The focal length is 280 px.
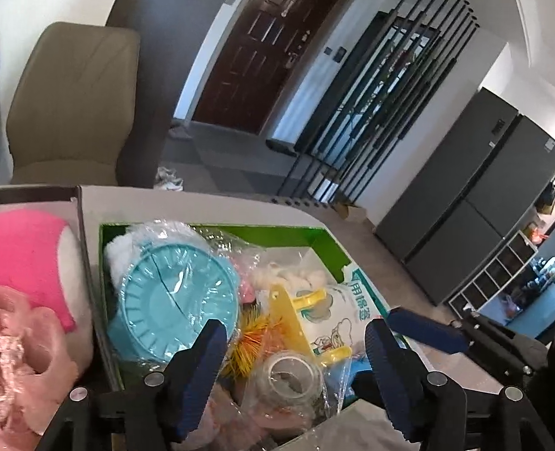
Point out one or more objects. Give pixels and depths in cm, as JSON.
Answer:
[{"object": "green-walled cardboard box", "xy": [323, 239], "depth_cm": 36.1}, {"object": "tape roll", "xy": [289, 379], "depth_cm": 16.9}]

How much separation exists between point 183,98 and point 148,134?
64.46 inches

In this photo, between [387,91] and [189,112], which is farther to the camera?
[189,112]

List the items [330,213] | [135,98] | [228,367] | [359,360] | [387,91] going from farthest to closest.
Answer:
[330,213]
[387,91]
[135,98]
[359,360]
[228,367]

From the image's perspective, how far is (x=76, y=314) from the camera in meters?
0.12

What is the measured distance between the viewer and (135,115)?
945 millimetres

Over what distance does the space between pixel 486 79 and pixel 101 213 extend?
2.61m

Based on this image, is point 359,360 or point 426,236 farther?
point 426,236

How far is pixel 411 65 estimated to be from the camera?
1816 mm

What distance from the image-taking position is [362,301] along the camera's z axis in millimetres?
260

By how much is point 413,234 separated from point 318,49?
2124mm

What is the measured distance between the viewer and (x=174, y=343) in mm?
160

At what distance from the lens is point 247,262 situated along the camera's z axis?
26.7 centimetres

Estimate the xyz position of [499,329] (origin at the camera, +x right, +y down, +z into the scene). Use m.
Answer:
(0.160, 0.071, 0.147)

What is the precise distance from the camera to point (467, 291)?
6.644 ft

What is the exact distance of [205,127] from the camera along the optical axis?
2706mm

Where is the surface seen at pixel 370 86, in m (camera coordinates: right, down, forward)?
(0.674, -1.055, 1.850)

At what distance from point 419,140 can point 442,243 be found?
900mm
